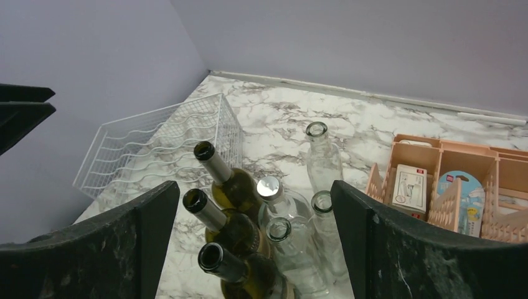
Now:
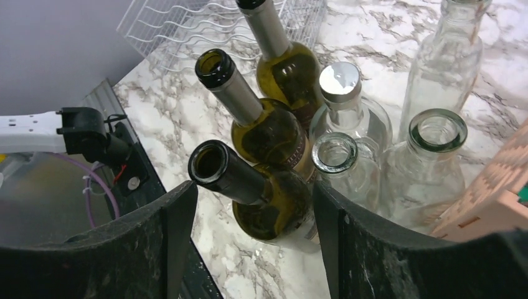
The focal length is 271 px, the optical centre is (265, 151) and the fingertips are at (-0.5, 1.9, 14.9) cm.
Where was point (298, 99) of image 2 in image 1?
[243, 202]
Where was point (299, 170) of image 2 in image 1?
[261, 251]
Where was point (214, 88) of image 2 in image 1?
[197, 212]
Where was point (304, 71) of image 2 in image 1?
[244, 184]
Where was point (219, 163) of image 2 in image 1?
[217, 256]
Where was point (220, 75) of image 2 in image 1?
[200, 204]
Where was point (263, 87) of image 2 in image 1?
[219, 202]
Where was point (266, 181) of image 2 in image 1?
[243, 263]
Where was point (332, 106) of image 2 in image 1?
[269, 202]
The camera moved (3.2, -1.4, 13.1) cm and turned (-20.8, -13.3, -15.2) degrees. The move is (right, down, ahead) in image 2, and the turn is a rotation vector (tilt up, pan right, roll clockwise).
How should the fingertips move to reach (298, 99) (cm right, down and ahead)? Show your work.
Match in image 1: (243, 202)
Lens distortion: small
With the camera's turn undone = (243, 202) rotated by (20.8, 13.3, 15.2) degrees = (307, 104)
Shift in x = 307 - 298 = 9 px, too small to triangulate
Depth ≈ 29.9 cm
Right of the camera = (x - centre x) * depth / focal length = (298 - 265) * 29.9 / 271 = 3.6 cm
Down from the camera = (y - centre y) * depth / focal length = (99 - 151) * 29.9 / 271 = -5.7 cm
From the fingertips = (right, down, depth) - fingertips = (3.6, -5.7, 29.9) - (-0.5, 1.9, 14.9) = (4.1, -7.6, 15.0) cm
Between the fingers? no
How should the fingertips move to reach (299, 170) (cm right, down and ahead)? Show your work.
Match in image 1: (261, 251)
Lens distortion: small, but the shift is too small to rely on once the turn is undone
Depth ≈ 28.4 cm
Right of the camera = (x - centre x) * depth / focal length = (299 - 265) * 28.4 / 271 = 3.6 cm
Down from the camera = (y - centre y) * depth / focal length = (170 - 151) * 28.4 / 271 = 2.0 cm
From the fingertips = (right, down, depth) - fingertips = (3.6, 2.0, 28.4) - (-0.5, 1.9, 14.9) = (4.1, 0.1, 13.5) cm
Between the fingers? no
